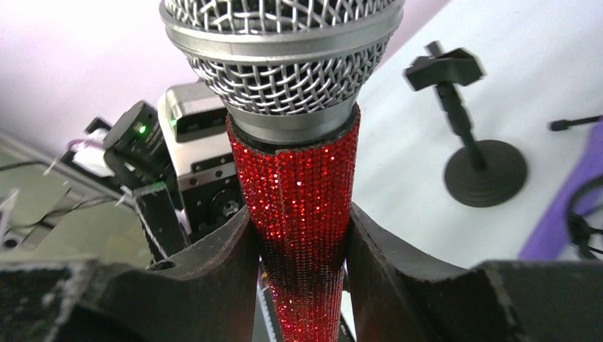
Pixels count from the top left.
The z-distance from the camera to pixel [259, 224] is 107 mm.
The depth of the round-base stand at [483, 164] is 429 mm.
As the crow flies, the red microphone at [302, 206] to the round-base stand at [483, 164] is 423 mm.
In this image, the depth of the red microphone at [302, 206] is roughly 92 mm.
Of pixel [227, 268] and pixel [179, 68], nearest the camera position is pixel [227, 268].
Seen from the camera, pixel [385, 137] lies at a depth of 617 mm.
